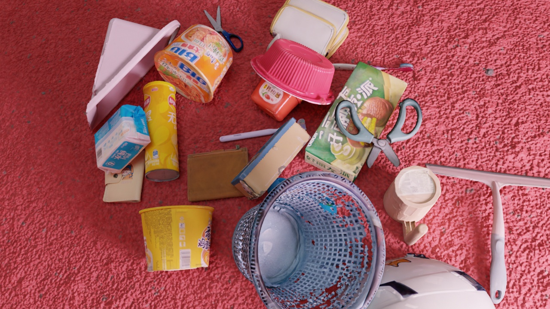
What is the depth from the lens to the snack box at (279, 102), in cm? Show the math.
Edges: (255, 88), (291, 110)
Physical span across the line of sight ≈ 9.2 cm
Span in the image = √((291 − 255)² + (110 − 88)²) = 42 px
Focal length ≈ 390 px
Distance from the camera = focal length × physical span / span in the image = 390 × 9.2 / 42 = 85.4 cm
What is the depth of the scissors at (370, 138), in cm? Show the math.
Edges: (334, 119), (422, 119)
Physical span across the line of sight ≈ 16.9 cm
Span in the image = 422 − 334 = 88 px
Distance from the camera = focal length × physical span / span in the image = 390 × 16.9 / 88 = 74.9 cm
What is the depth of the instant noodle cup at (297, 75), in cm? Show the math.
Edges: (252, 58), (334, 99)
Physical span across the line of sight ≈ 18.7 cm
Span in the image = √((334 − 252)² + (99 − 58)²) = 92 px
Distance from the camera = focal length × physical span / span in the image = 390 × 18.7 / 92 = 79.3 cm
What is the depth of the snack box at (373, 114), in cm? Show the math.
Edges: (381, 70), (325, 171)
Physical span across the line of sight ≈ 23.7 cm
Span in the image = √((381 − 325)² + (171 − 70)²) = 115 px
Distance from the camera = focal length × physical span / span in the image = 390 × 23.7 / 115 = 80.4 cm
